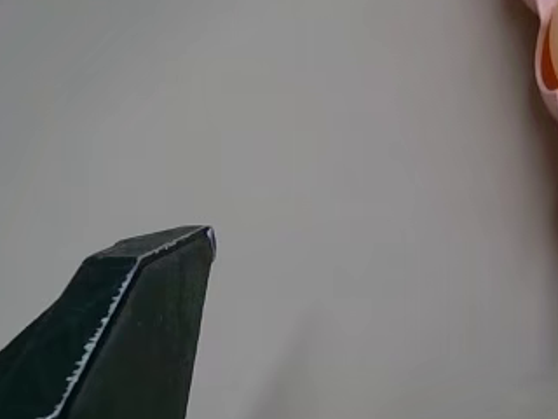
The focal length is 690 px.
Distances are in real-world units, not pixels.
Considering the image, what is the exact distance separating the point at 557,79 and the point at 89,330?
17.7 cm

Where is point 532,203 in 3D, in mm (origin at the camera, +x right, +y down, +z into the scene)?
(80, -2, 210)

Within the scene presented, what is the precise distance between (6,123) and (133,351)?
0.161 metres

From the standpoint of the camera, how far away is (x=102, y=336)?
67 mm

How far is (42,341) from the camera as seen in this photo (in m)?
0.067

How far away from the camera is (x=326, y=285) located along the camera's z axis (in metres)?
0.192

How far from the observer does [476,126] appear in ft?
0.724

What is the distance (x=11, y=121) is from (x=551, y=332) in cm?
16.9

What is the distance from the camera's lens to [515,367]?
0.184 m

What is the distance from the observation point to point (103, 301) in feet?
0.232

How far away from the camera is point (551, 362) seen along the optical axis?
0.607 feet

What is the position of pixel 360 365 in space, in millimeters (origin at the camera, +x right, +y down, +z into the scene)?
(22, 41, 182)

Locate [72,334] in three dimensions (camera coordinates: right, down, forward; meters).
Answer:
(-0.019, 0.012, 0.067)

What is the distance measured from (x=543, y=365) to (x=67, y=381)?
6.13 inches

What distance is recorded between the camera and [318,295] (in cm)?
19.0

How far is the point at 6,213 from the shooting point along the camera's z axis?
0.201 m
